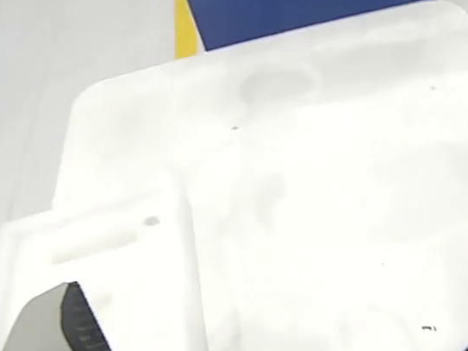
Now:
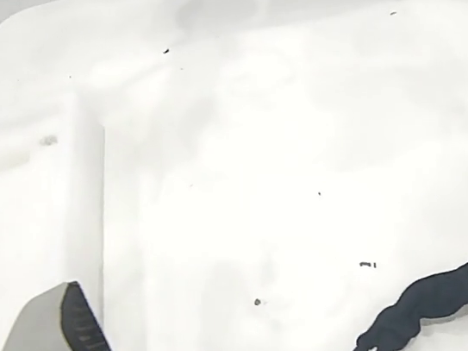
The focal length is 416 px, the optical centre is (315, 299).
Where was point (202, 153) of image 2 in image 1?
[277, 225]
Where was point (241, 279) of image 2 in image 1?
[323, 341]
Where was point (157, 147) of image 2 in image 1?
[237, 220]
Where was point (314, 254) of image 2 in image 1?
[382, 319]
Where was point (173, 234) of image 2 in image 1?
[261, 300]
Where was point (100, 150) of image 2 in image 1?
[189, 224]
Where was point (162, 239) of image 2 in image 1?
[252, 305]
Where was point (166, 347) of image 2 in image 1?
out of view
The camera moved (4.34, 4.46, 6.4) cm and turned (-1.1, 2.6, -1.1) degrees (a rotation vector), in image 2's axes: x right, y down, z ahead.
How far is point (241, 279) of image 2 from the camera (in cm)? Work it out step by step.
Same point in image 1: (323, 341)
Lens distortion: small
With the camera's turn undone = (323, 341) rotated by (1.1, -2.6, 1.1) degrees = (303, 333)
Shift in x = 303 - 241 = 62 px
Pixels from centre = 303 - 315 = -12 px
Depth = (focal length · move right - pixels from centre · move ahead) / shift = (416 · 4.34 - (-12) · 6.4) / 62 = (1805.44 - (-76.8)) / 62 = 1882.24 / 62 = 30.4 cm
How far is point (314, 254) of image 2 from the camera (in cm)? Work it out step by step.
Same point in image 1: (382, 319)
Lens distortion: small
With the camera's turn undone = (382, 319) rotated by (1.1, -2.6, 1.1) degrees = (362, 312)
Shift in y = 312 - 254 = 58 px
Pixels from centre = 312 - 299 = 13 px
Depth = (focal length · move down - pixels from centre · move ahead) / shift = (416 · 4.46 - 13 · 6.4) / 58 = (1855.36 - 83.2) / 58 = 1772.16 / 58 = 30.6 cm
